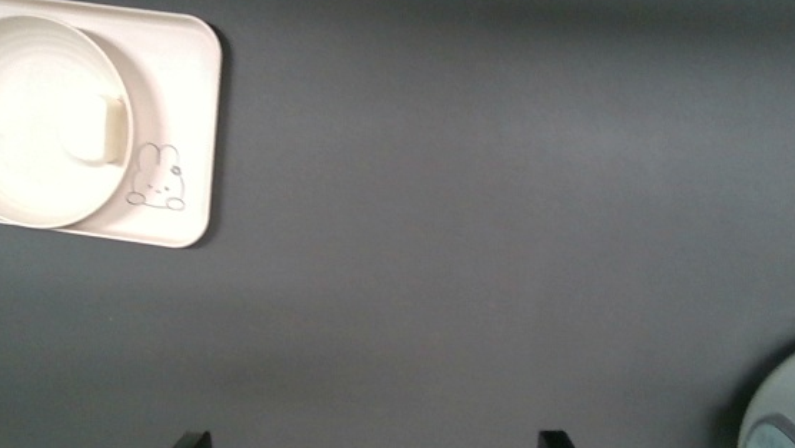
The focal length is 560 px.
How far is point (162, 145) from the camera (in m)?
0.542
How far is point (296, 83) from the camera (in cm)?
52.7
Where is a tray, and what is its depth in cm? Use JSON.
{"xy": [166, 53], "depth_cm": 52.7}
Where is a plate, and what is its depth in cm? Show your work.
Position in the image: (36, 123)
Opposite edges: (36, 16), (36, 226)
Apparent size = 226 - 16 = 210 px
Real size: about 20.4 cm
Depth = focal length * real size / apparent size = 560 * 20.4 / 210 = 54.4 cm
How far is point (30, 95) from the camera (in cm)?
54.2
